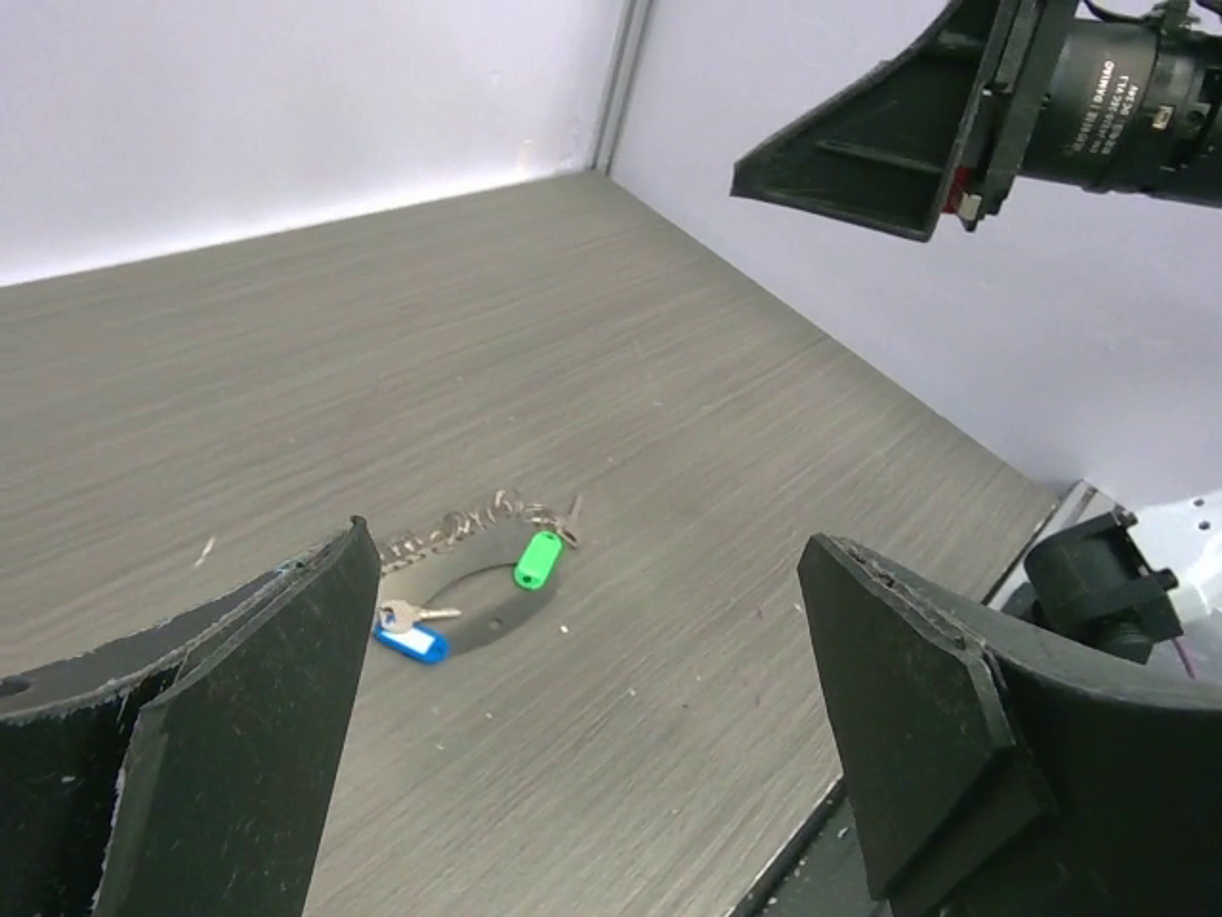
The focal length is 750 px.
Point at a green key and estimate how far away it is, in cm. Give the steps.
Location: (545, 549)
Edges: (524, 586), (551, 533)
Size in pixels = sqrt((551 - 524)^2 + (586 - 533)^2) = 59 px
Real size ≈ 4.4 cm
Distance = focal length * real size / size in pixels = 750 * 4.4 / 59 = 55.9 cm
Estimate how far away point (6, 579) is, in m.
0.436
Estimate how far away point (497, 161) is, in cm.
90.9
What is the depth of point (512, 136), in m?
0.903
